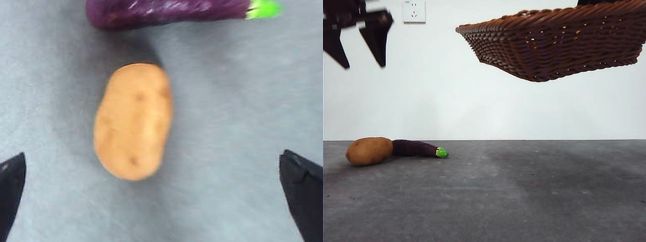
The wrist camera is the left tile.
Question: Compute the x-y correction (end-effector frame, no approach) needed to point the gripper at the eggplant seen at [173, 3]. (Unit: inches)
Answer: The gripper is lined up with the eggplant seen at [173, 3] once it moves 0.6 in right and 1.1 in up.

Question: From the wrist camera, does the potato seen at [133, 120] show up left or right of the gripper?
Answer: The side of the gripper that the potato seen at [133, 120] is on is the left.

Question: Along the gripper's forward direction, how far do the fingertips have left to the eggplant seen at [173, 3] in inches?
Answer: Only counting the approach direction, the eggplant seen at [173, 3] is forward of the fingertip plane by 8.2 in.

